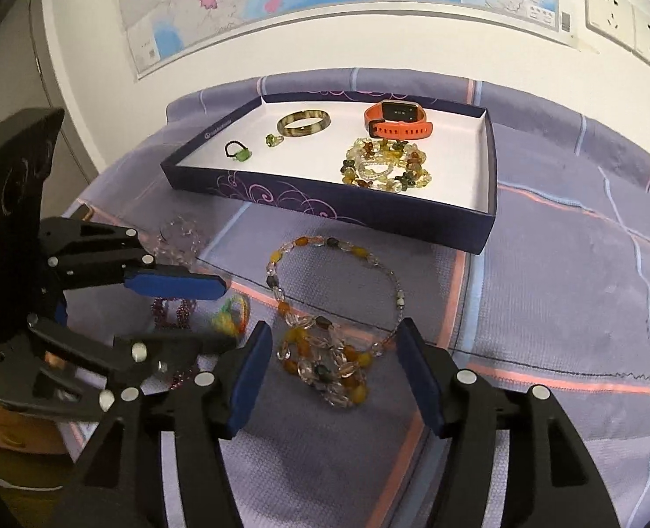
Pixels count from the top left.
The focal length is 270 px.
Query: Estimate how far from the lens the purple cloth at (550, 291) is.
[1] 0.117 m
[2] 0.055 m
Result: 1
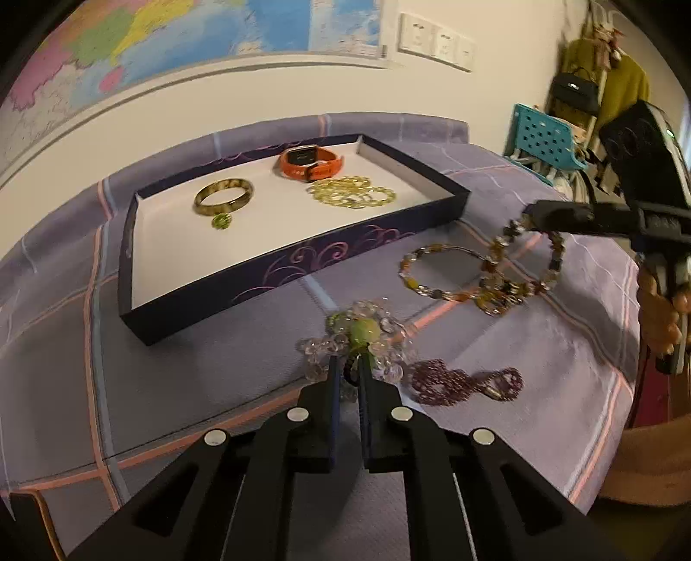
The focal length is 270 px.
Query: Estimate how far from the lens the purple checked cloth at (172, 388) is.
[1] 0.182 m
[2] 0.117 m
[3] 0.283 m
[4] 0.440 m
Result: 2
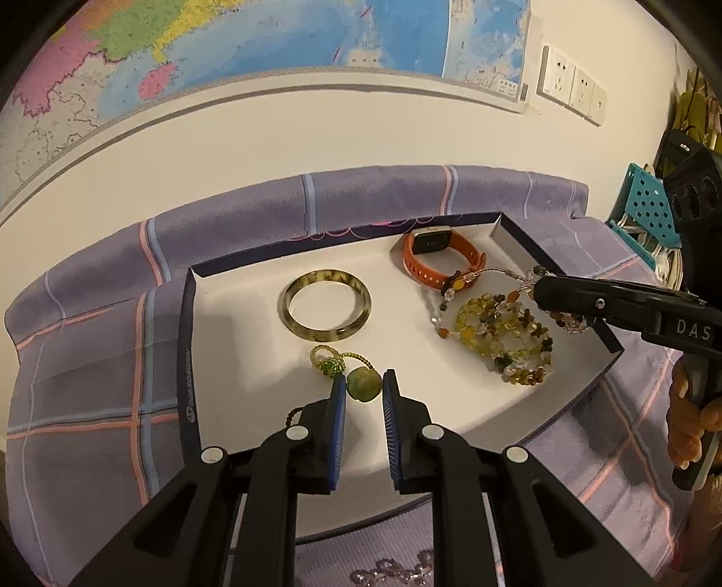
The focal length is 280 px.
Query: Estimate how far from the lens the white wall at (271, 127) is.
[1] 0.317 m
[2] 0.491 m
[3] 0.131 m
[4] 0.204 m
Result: 4
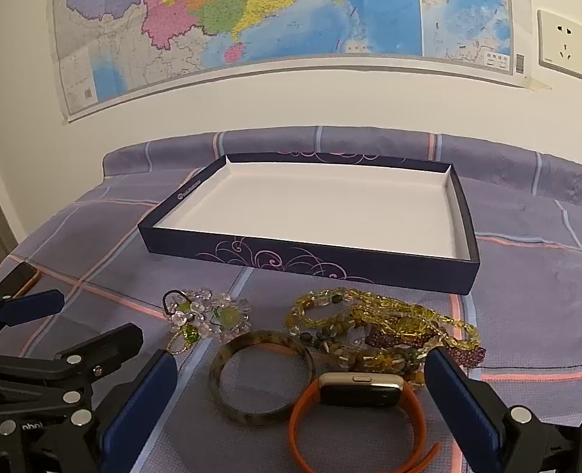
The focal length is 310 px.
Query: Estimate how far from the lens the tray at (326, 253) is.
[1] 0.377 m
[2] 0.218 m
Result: 2
